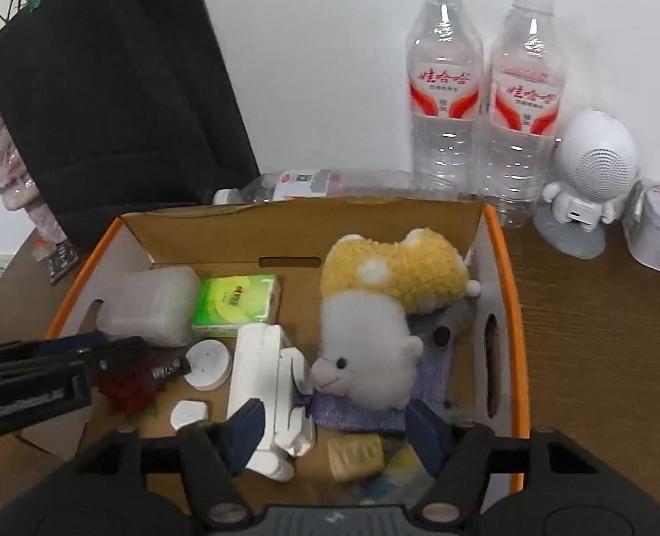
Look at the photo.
Relative to the camera, the brown wood tabletop at column 618, row 340 sits at a depth of 23.2 cm.
When the white plush sheep at column 365, row 355 and the white round disc at column 209, row 363 are compared by camera distance, the farther is the white round disc.
The distance of the white round disc at column 209, row 363 from the brown wood tabletop at column 618, row 340 is about 33.8 cm.
The distance from the white plush sheep at column 365, row 355 to the point at column 329, row 98 is 27.0 cm.
In this photo, of the point at column 328, row 7 and the point at column 132, row 201, the one closer to the camera is the point at column 328, row 7.
The point at column 291, row 19 has a depth from the camera of 29.3 cm.
